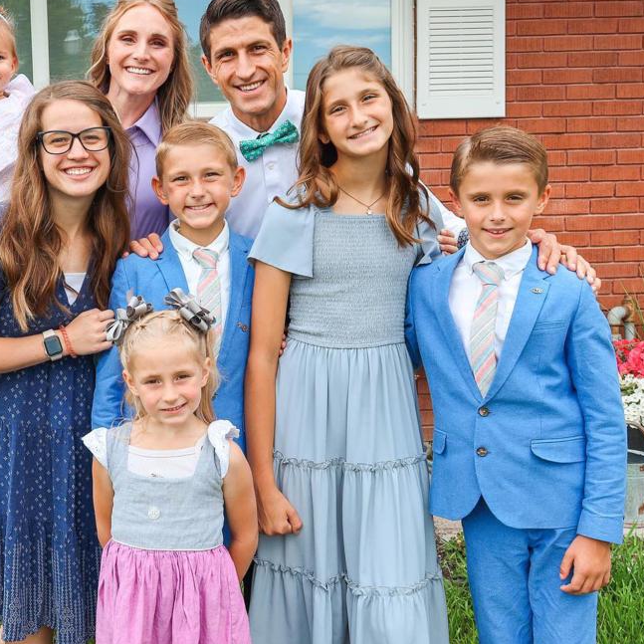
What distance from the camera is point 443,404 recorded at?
2.10 m

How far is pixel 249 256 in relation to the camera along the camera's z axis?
218 cm

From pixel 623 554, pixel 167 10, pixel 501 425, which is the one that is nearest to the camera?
pixel 501 425

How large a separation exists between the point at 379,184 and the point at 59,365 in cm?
91

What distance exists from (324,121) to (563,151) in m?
3.54

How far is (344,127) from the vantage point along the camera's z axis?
2.09 meters

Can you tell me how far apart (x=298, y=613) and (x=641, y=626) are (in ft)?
4.45

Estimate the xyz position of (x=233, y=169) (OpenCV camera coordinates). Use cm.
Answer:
(-21, -36, 217)

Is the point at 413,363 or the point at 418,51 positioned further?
the point at 418,51

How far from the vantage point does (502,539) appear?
206cm

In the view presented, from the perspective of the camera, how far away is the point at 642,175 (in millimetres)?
5366

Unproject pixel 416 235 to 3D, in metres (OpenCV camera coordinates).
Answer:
(0.23, -0.21, 2.23)

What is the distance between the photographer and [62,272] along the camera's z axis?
88.7 inches

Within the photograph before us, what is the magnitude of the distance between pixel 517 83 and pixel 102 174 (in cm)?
363

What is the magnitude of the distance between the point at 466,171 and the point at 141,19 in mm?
1062

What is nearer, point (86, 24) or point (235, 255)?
point (235, 255)

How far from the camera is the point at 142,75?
251 cm

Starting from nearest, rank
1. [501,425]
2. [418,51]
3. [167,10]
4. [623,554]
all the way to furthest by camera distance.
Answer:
[501,425] < [167,10] < [623,554] < [418,51]

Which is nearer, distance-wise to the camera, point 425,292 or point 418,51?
point 425,292

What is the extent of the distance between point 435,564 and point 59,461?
944 mm

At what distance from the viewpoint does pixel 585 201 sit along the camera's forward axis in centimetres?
538

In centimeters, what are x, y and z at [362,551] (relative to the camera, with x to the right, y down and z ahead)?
(9, 52, 210)

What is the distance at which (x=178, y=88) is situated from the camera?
8.61 ft
